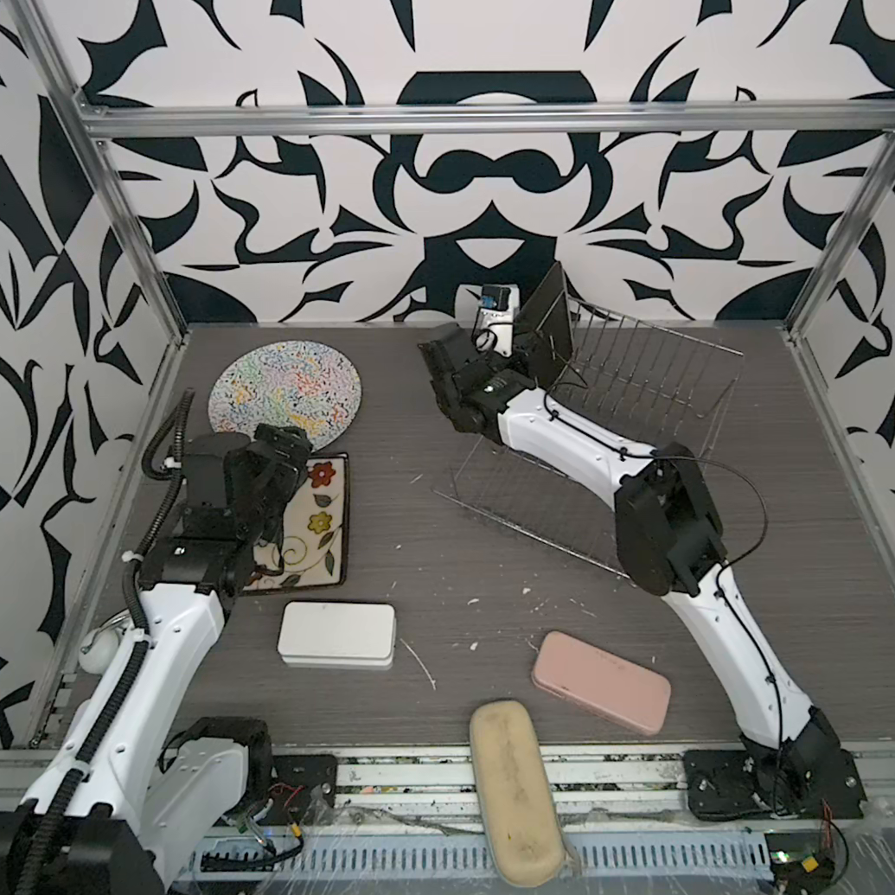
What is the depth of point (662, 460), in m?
0.635
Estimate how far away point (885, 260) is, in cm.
104.5
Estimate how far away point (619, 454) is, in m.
0.653
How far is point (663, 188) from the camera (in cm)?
108.3
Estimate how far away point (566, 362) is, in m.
1.101
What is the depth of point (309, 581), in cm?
88.4
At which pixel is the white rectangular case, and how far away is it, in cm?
(315, 636), 81.7 cm
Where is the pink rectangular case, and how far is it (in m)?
(634, 693), 0.802 m
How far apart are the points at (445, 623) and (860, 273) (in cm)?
89.7
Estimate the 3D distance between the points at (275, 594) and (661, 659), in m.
0.515
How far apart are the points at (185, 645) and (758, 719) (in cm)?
54.6
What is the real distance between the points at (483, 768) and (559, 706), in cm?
12.4
